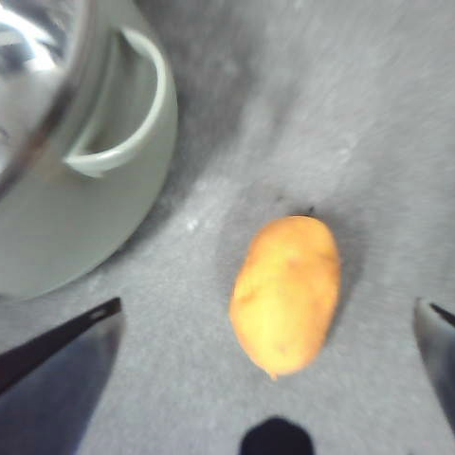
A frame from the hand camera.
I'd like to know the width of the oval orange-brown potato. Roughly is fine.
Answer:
6 cm
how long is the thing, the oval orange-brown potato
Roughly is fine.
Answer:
9 cm
